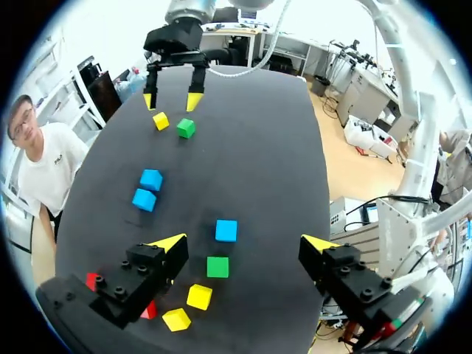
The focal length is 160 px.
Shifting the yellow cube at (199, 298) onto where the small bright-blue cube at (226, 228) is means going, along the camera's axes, 4 cm to the right, 10 cm up and 5 cm forward.
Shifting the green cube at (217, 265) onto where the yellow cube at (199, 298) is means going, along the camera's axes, 3 cm to the left, 5 cm down and 3 cm back.
